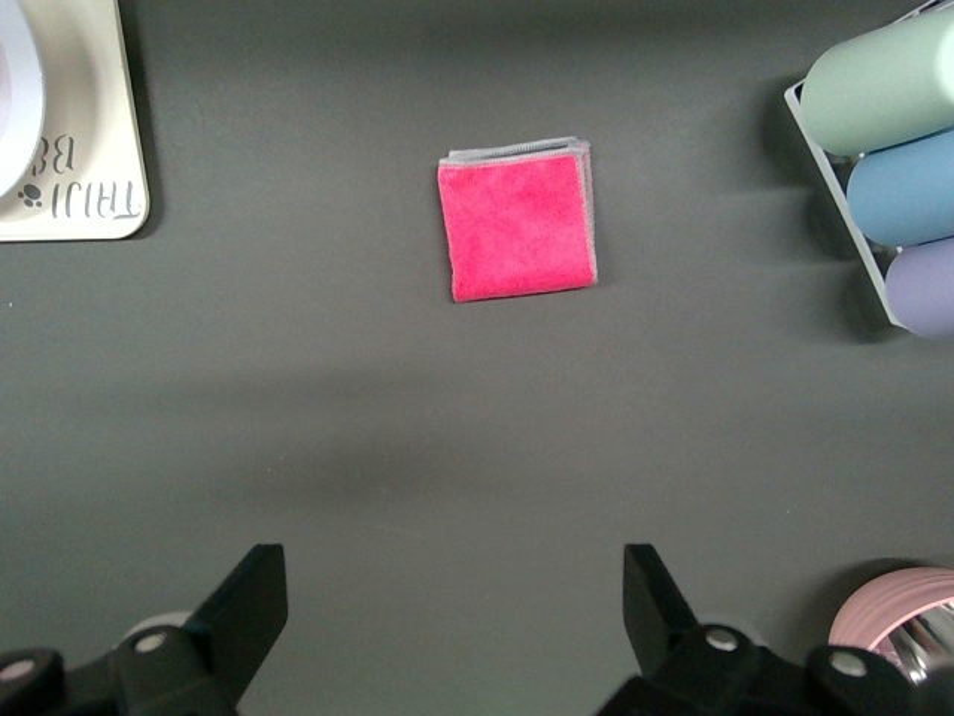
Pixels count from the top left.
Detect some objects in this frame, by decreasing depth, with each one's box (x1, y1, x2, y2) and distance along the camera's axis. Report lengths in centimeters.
- beige tray: [0, 0, 149, 242], 48.8 cm
- pink folded cloth: [438, 137, 596, 301], 46.6 cm
- white rack: [784, 0, 954, 328], 46.1 cm

